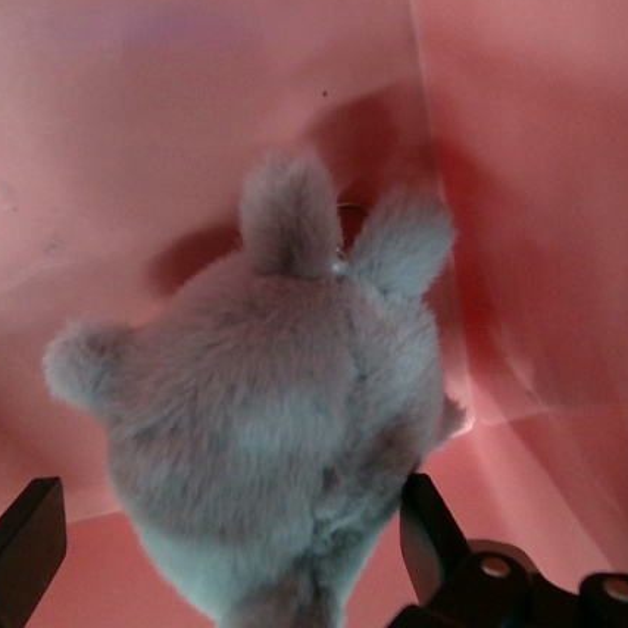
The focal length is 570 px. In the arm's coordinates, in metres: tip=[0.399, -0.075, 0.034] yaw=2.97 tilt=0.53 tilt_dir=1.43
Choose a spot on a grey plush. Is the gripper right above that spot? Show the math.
Grey plush: at (266, 408)
Going straight down, the gripper lands at: (234, 384)
Offset right in the picture ≈ 0.010 m
Offset up in the picture ≈ 0.054 m (measured parallel to the ground, though from here the point appears below the landing spot)
Picture right, in the arm's axes = (cos(yaw), sin(yaw)) = (cos(2.97), sin(2.97)) = (-0.985, 0.171)
Picture up, in the arm's axes = (-sin(yaw), cos(yaw)) = (-0.171, -0.985)
Move = offset right × picture right + offset up × picture up = 0.010 × (-0.985, 0.171) + 0.054 × (-0.171, -0.985) = (-0.019, -0.051) m
Goal = tip + move = (0.399, -0.075) + (-0.019, -0.051) = (0.380, -0.126) m
Length of the move = √((-0.019)² + (-0.051)²) = 0.054 m
Lined up (within 0.02 m)? 0.054 ≥ 0.02, so no
